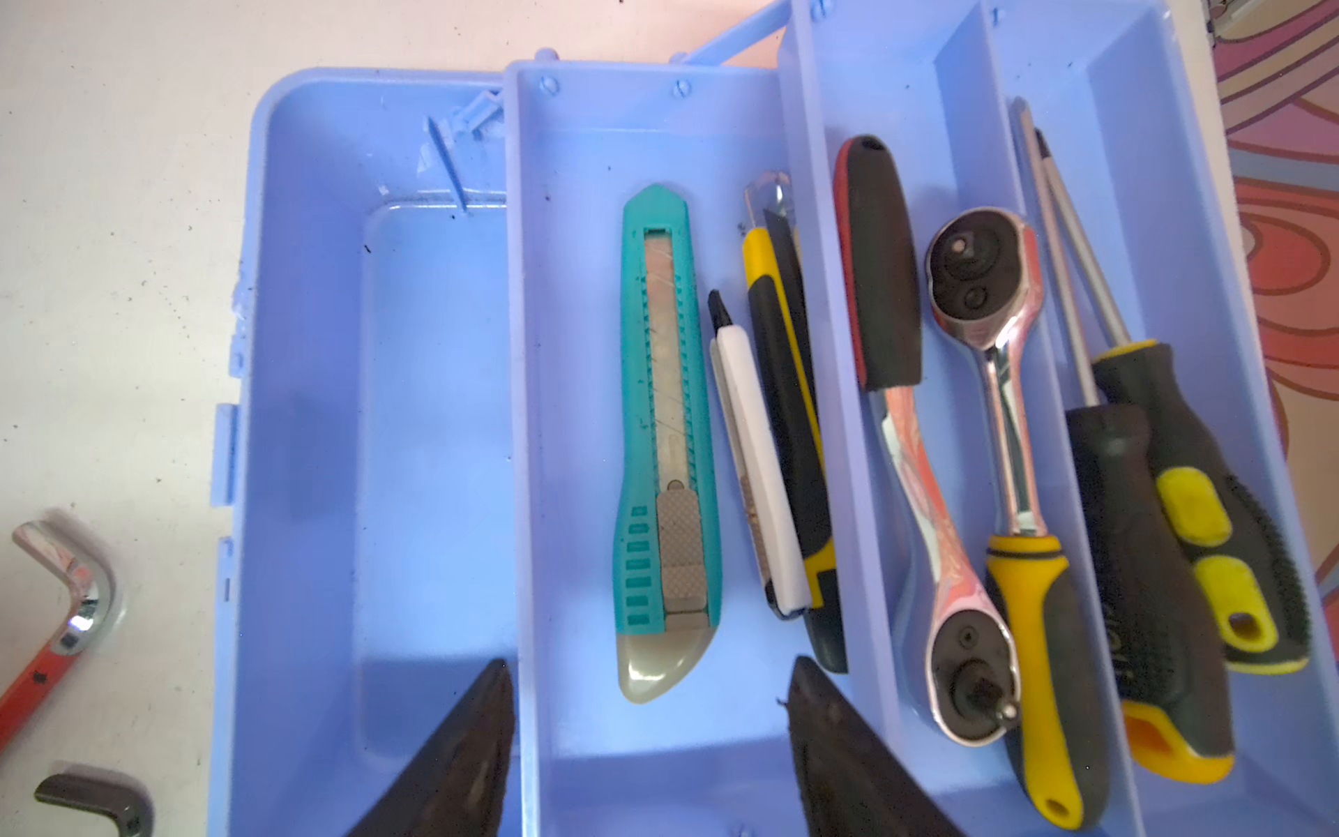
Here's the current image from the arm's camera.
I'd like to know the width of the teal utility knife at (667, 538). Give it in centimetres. 2.8 cm
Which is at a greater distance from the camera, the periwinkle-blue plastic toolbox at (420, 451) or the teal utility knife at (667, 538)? The periwinkle-blue plastic toolbox
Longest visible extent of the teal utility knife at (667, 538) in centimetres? 15.6 cm
